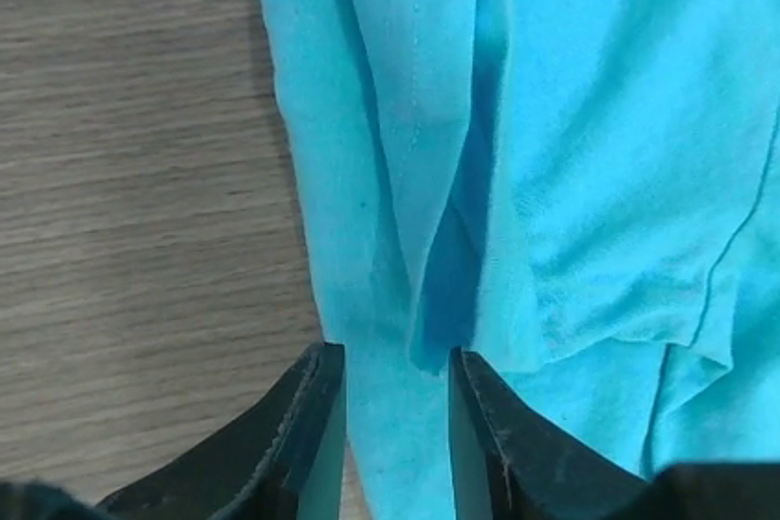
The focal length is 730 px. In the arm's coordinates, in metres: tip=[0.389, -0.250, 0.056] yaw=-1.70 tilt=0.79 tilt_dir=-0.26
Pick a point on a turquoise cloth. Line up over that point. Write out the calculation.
Turquoise cloth: at (625, 87)
Going straight down, the gripper lands at: (378, 338)
Offset right in the image ≈ 0.057 m
Offset up in the image ≈ 0.061 m
Image right, in the arm's axes = (cos(yaw), sin(yaw)) = (cos(-1.70), sin(-1.70)) = (-0.129, -0.992)
Image up, in the arm's axes = (-sin(yaw), cos(yaw)) = (0.992, -0.129)
Move = offset right × image right + offset up × image up = 0.057 × (-0.129, -0.992) + 0.061 × (0.992, -0.129) = (0.053, -0.064) m
Target = tip + move = (0.389, -0.250) + (0.053, -0.064) = (0.442, -0.314) m
Distance to move = √(0.053² + (-0.064)²) = 0.083 m
Already lined up (within 0.02 m)? 0.083 ≥ 0.02, so no
